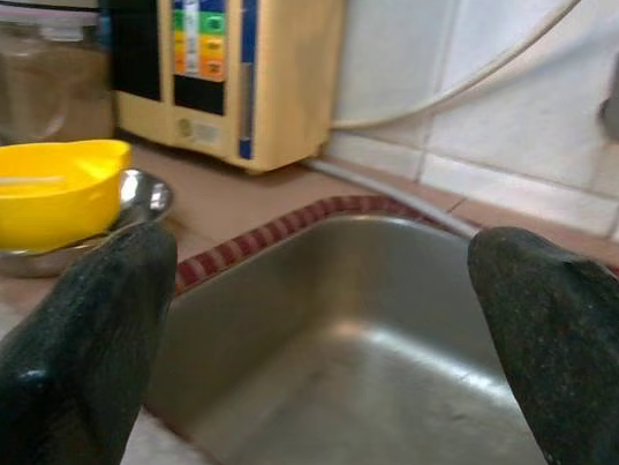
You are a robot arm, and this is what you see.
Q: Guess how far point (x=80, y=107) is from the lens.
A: Roughly 0.472 metres
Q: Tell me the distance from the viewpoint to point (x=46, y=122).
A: Roughly 0.454 metres
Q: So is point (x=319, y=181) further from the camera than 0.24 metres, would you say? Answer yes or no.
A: Yes
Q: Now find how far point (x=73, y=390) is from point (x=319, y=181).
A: Roughly 0.438 metres
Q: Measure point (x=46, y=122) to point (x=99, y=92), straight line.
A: Roughly 0.064 metres
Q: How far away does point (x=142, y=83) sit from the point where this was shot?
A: Roughly 0.476 metres
